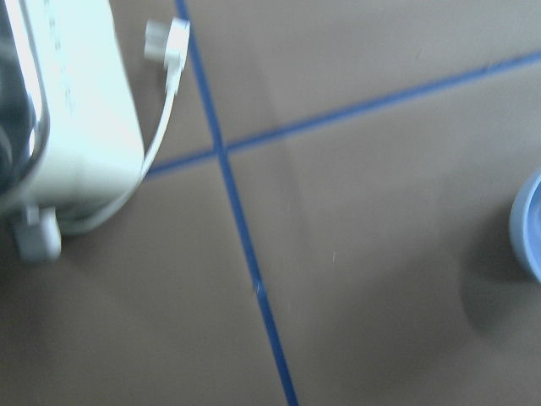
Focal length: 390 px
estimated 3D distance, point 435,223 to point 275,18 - 0.25 m
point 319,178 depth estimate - 0.37 m
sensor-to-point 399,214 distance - 0.37 m
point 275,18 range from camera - 0.37 m
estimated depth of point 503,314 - 0.37 m
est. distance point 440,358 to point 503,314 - 0.07 m
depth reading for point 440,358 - 0.37 m
